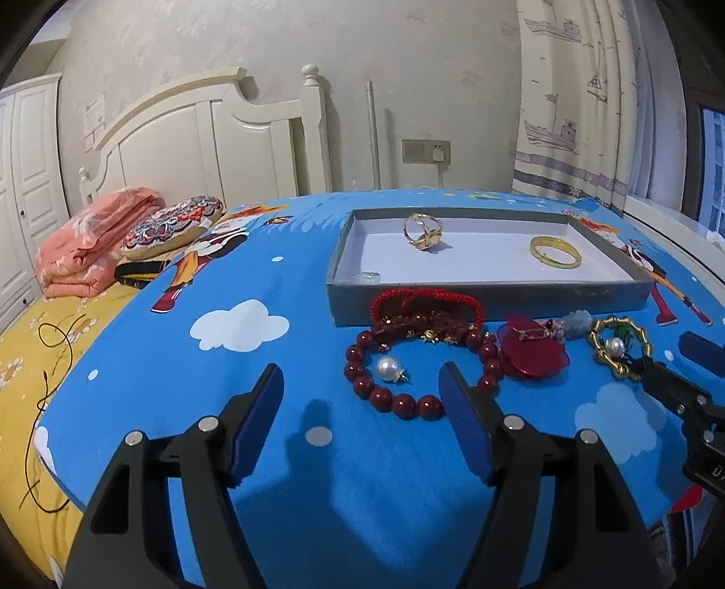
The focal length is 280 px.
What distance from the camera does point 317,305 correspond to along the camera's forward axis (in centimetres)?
21.4

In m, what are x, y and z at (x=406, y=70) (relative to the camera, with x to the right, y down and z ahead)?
(0.157, -0.792, 0.726)

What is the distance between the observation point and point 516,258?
25.1 cm

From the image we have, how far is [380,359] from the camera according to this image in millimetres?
147

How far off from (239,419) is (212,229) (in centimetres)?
42.5

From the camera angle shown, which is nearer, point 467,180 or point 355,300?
point 355,300

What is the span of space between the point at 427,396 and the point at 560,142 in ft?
2.650

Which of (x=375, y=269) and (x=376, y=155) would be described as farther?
(x=376, y=155)

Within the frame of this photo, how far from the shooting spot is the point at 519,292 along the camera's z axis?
0.163 meters

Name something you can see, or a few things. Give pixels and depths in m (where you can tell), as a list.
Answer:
- bright blue cartoon-print cloth [254,363]: 0.165 m
- cream bed headboard [204,132]: 0.838 m
- single white pearl earring [389,368]: 0.143 m
- dark red bead bracelet [390,399]
- crossed band [422,230]
- braided red cord bracelet [426,301]

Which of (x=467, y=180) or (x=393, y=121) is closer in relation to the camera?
(x=393, y=121)

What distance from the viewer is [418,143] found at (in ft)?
2.875

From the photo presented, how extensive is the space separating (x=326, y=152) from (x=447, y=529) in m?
1.028

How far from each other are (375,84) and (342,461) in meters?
1.053

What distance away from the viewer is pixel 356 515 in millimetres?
87

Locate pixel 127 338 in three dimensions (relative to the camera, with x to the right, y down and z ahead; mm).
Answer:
(-217, 37, 190)

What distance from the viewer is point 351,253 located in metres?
0.252

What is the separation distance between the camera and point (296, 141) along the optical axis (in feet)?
2.860
